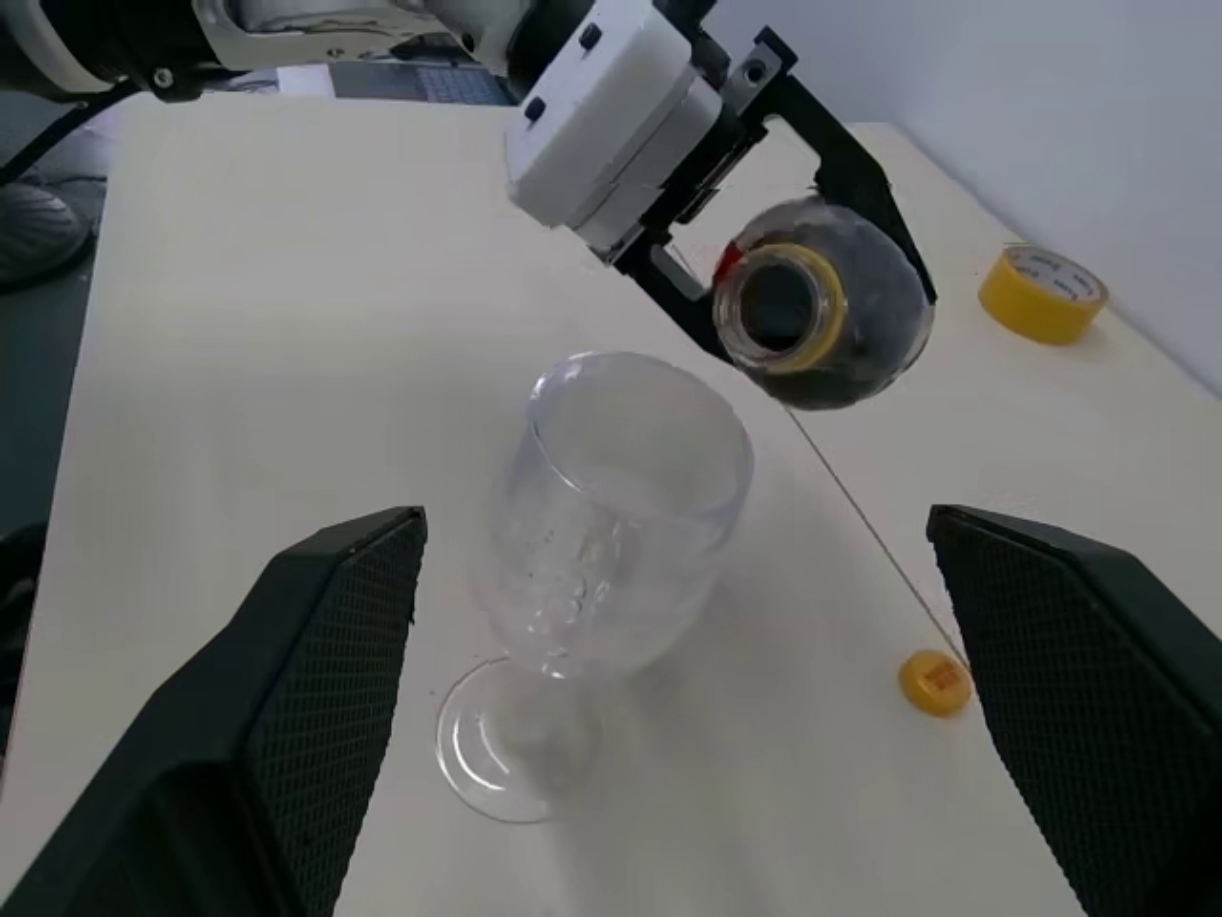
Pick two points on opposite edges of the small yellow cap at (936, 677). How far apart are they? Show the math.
Actual size ≈ 3.0 cm
Opposite edges: (936, 652), (936, 717)
Size in pixels = 717 − 652 = 65 px
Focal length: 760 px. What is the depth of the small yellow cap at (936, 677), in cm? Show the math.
Depth = focal length × actual size / size in pixels = 760 × 3.0 / 65 = 35.1 cm
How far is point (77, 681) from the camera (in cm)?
28.6
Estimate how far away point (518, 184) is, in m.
0.175
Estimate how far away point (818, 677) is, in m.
0.341
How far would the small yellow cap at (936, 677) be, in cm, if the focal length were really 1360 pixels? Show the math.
Depth = focal length × actual size / size in pixels = 1360 × 3.0 / 65 = 62.8 cm
